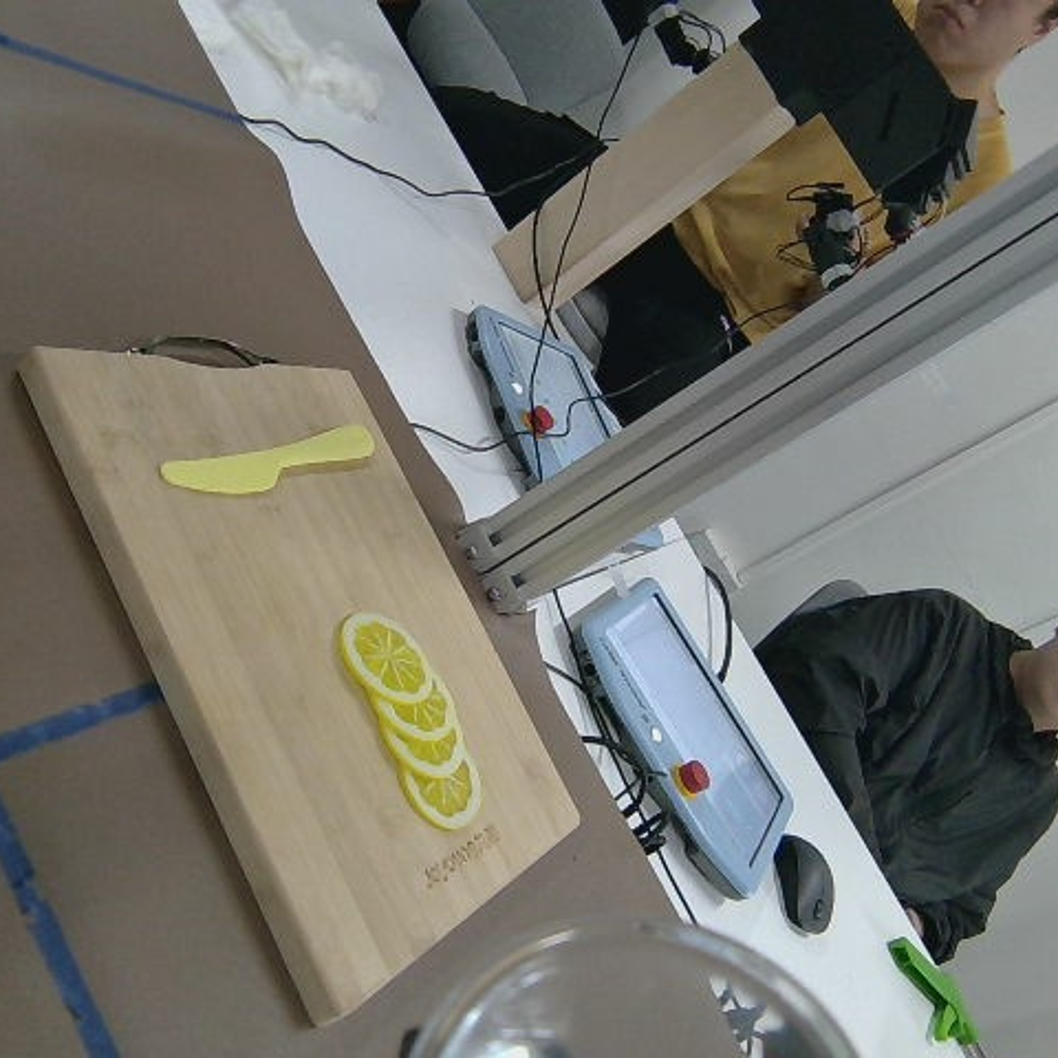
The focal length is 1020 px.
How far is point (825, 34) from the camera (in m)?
1.14
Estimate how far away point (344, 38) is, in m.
1.32
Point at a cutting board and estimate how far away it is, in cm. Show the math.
Location: (239, 585)
Edge pixels: (188, 363), (450, 929)
Span in the image = sqrt((450 - 188)^2 + (929 - 363)^2) = 624 px
Real span ≈ 32.4 cm
Depth = focal length * real span / span in the image = 1020 * 32.4 / 624 = 53.0 cm
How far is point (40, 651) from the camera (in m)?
0.42
